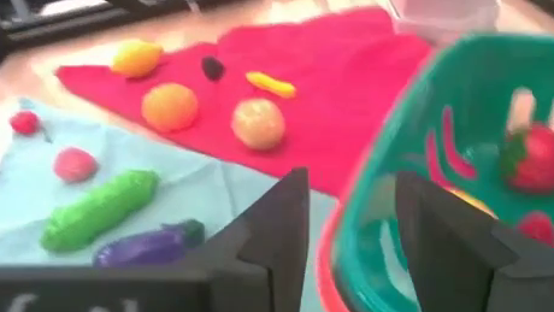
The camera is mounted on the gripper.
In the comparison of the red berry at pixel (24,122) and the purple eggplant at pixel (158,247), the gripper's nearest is the purple eggplant.
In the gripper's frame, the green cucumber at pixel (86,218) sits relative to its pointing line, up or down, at four inches down.
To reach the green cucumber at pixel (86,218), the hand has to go left.
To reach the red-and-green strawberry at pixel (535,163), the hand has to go right.
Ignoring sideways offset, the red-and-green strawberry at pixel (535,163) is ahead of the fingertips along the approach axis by five inches.
